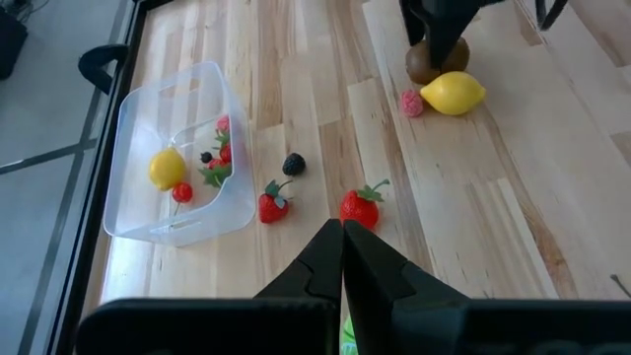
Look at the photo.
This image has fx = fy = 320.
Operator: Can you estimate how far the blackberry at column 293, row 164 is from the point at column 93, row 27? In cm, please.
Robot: approximately 302.2 cm
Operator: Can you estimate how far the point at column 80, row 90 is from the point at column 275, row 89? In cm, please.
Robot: approximately 241.0 cm
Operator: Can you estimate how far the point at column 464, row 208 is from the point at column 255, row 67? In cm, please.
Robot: approximately 33.5 cm
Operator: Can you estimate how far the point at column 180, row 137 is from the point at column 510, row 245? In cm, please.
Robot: approximately 40.9 cm
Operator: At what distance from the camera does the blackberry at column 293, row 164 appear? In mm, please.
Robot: approximately 349 mm
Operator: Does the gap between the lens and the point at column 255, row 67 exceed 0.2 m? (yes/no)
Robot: yes
